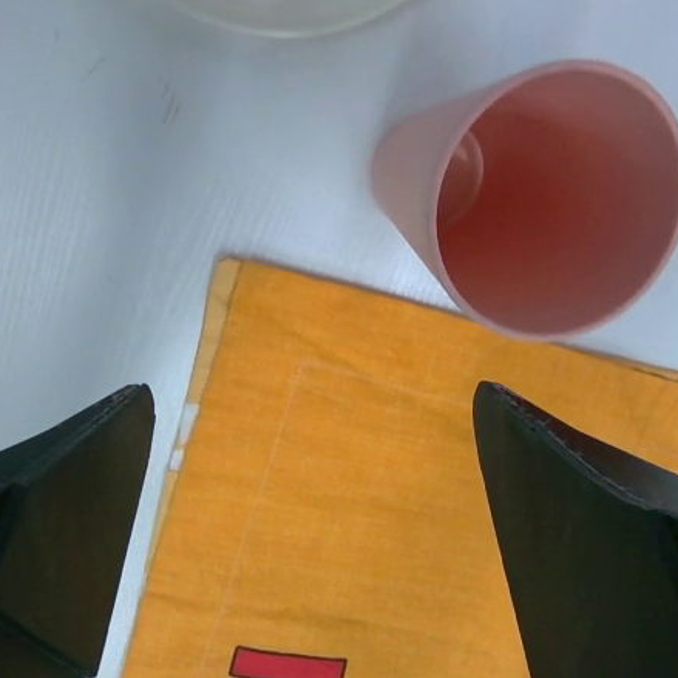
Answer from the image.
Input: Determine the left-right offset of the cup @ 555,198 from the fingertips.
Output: With respect to the gripper tips, the lateral displacement of the cup @ 555,198 is 0.097 m to the right.
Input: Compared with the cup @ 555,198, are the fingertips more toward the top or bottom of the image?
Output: The fingertips are closer to the bottom edge than the cup @ 555,198.
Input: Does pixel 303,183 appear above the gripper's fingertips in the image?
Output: Yes.
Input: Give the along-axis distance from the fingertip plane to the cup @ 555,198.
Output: The forward distance from the fingertips along the gripper's pointing direction to the cup @ 555,198 is 0.113 m.
